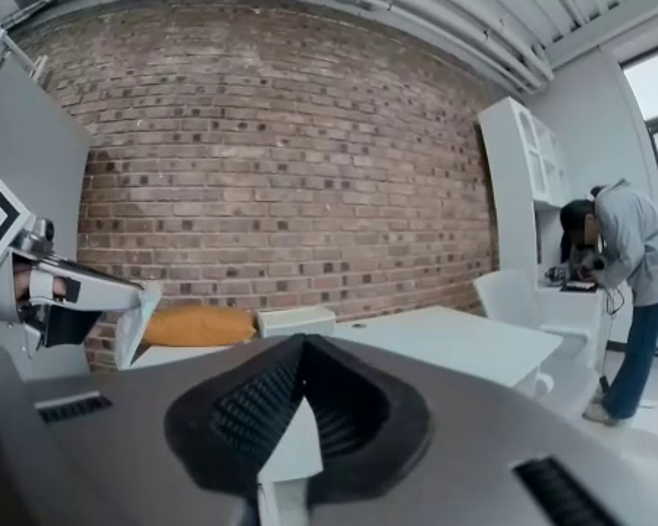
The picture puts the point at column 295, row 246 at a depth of 852 millimeters.
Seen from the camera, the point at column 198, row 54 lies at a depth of 626 millimeters.
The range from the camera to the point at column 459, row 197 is 1164 millimeters.
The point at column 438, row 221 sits 1108 millimeters from the camera.
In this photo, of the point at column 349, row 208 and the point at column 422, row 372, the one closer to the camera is the point at column 422, row 372.
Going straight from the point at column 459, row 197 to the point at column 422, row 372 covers 1372 millimeters.
